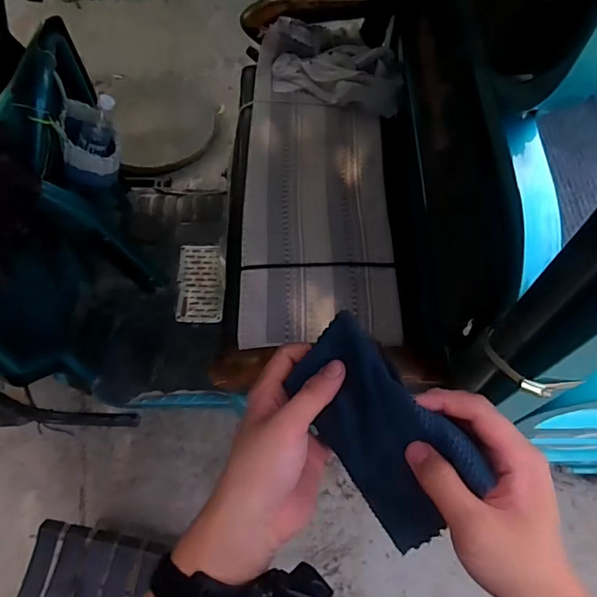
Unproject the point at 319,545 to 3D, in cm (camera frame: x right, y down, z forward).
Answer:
(5.4, 63.9, 127.2)

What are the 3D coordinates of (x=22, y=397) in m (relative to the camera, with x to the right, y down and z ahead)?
(-0.641, 0.229, 1.143)

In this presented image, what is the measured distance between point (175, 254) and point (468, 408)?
1.12m

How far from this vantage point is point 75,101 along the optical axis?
103.3 centimetres

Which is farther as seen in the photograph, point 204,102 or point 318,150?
point 204,102

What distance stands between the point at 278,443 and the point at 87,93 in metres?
1.03

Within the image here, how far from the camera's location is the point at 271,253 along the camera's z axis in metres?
0.88

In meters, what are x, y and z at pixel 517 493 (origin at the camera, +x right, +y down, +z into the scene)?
(0.123, 0.109, 0.276)

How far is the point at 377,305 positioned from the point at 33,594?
2.845 feet

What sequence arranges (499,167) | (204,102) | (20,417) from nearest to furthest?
1. (499,167)
2. (20,417)
3. (204,102)

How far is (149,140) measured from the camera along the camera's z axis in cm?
178.3

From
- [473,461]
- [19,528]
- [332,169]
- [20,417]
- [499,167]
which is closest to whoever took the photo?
[473,461]

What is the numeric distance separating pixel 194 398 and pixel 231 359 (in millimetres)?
518

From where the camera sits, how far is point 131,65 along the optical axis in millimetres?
1977

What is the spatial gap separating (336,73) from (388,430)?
0.89 metres

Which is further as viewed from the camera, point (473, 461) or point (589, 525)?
point (589, 525)

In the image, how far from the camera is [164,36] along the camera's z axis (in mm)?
2084

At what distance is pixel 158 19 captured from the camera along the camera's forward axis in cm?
212.5

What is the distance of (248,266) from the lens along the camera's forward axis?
86.3 cm

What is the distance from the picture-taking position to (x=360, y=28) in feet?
3.55

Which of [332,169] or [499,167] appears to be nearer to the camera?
[499,167]

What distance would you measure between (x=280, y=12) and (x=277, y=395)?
3.118 feet

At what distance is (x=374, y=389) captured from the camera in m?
0.32
